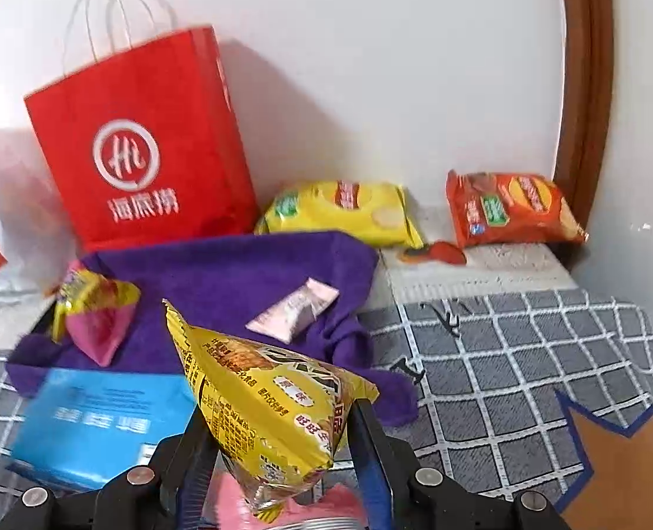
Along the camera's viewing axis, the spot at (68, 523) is 4.8 cm out.
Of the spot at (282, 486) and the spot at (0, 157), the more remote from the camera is the spot at (0, 157).
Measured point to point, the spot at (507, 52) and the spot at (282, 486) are 52.1 cm apart.
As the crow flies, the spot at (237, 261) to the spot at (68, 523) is 35.4 cm.
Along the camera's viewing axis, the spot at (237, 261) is 39.4 cm out.
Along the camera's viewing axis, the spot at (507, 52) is 37.7 cm out.
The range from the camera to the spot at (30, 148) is 38.3 cm.
